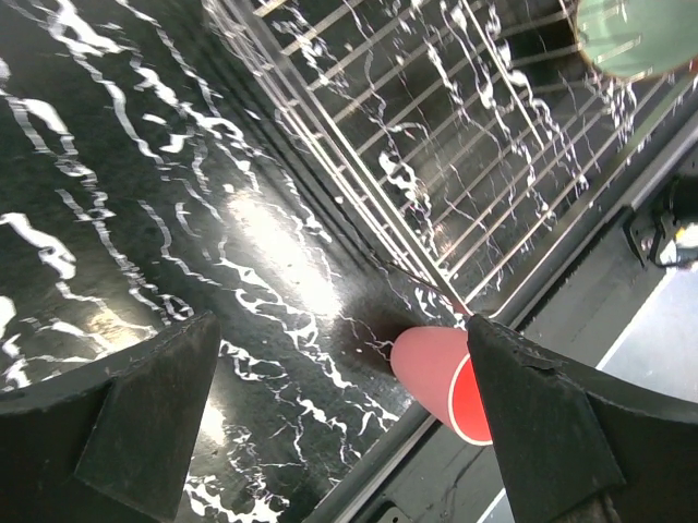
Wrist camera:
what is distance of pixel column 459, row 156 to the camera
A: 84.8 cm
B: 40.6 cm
B
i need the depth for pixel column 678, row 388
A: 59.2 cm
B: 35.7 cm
A
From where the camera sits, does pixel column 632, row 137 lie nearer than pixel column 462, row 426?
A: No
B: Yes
A
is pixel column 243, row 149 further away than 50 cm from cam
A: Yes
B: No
B
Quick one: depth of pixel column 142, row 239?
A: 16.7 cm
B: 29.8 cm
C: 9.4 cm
B
